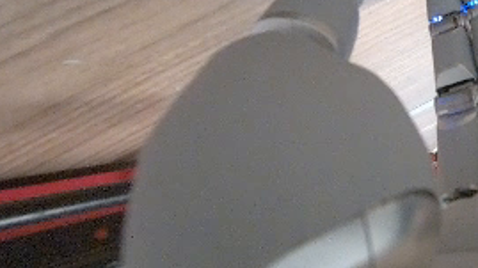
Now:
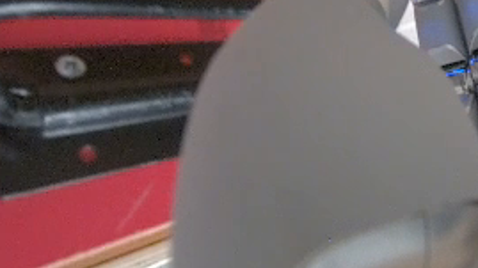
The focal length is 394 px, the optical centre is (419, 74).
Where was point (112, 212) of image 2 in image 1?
out of view
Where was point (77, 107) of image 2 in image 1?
out of view
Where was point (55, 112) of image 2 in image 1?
out of view
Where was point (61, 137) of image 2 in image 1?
out of view
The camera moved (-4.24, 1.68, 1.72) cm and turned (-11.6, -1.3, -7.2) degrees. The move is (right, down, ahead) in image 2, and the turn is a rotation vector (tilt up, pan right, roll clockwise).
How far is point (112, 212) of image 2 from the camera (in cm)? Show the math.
In image 1: out of view, so can't triangulate
Depth: about 13.6 cm
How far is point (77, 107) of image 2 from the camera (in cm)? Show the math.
In image 1: out of view, so can't triangulate
Depth: about 13.1 cm
